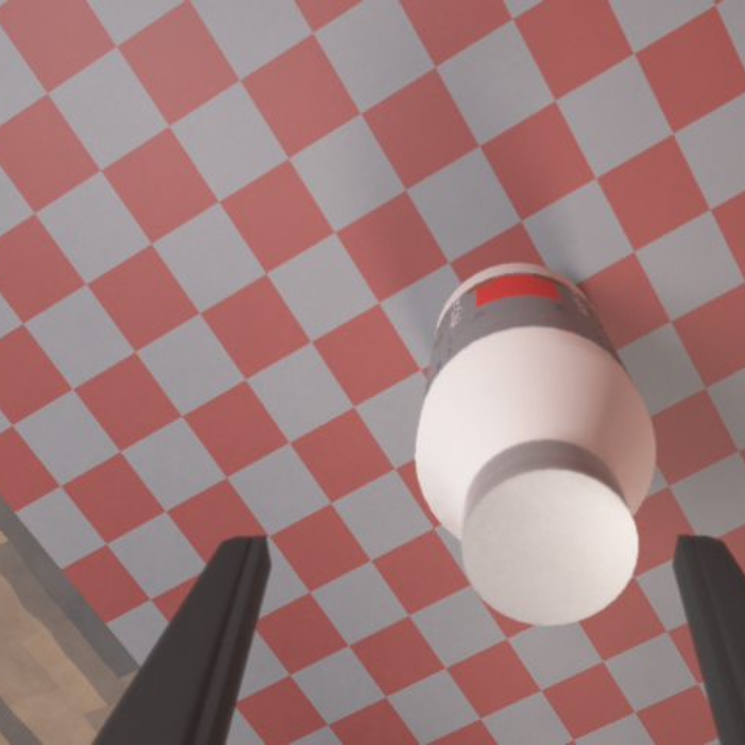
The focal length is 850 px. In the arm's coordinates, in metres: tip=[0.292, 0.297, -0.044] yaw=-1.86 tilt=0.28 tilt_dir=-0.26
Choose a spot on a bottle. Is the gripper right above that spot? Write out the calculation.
Bottle: at (534, 446)
Where the gripper would land: (471, 527)
Gap right in the image ≈ 0.010 m
Gap up in the image ≈ 0.010 m
Image right, in the arm's axes = (cos(yaw), sin(yaw)) = (cos(-1.86), sin(-1.86)) = (-0.285, -0.958)
Image up, in the arm's axes = (-sin(yaw), cos(yaw)) = (0.958, -0.285)
Move = gap right × image right + gap up × image up = 0.010 × (-0.285, -0.958) + 0.010 × (0.958, -0.285) = (0.007, -0.012) m
Target = tip + move = (0.292, 0.297) + (0.007, -0.012) = (0.299, 0.285) m
Length of the move = √(0.007² + (-0.012)²) = 0.014 m
Lined up (within 0.02 m)? 0.014 < 0.02, so yes
